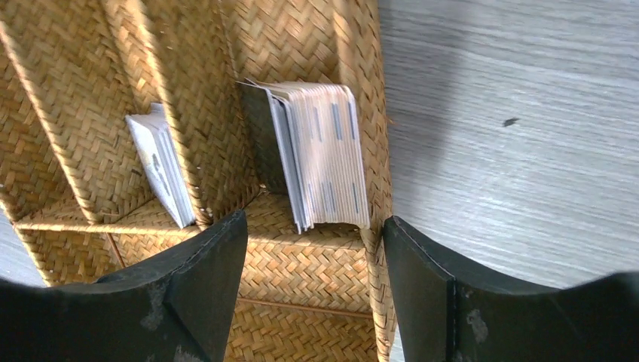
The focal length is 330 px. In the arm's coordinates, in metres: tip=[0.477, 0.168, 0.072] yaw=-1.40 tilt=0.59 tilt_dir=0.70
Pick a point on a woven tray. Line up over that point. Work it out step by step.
Woven tray: pixel (102, 56)
Going straight down, the gripper lands at: (314, 219)
Gap right in the picture ≈ -0.147 m
Gap up in the picture ≈ 0.068 m
Picture right, in the arm's axes = (cos(yaw), sin(yaw)) = (cos(-1.40), sin(-1.40)) = (0.170, -0.985)
Picture up, in the arm's axes = (-sin(yaw), cos(yaw)) = (0.985, 0.170)
Move = gap right · picture right + gap up · picture up = -0.147 · (0.170, -0.985) + 0.068 · (0.985, 0.170) = (0.042, 0.156) m
New position = tip + move = (0.477, 0.168) + (0.042, 0.156) = (0.519, 0.324) m
Length of the move = √(0.042² + 0.156²) = 0.162 m
Lined up already (within 0.02 m)? 0.162 ≥ 0.02, so no
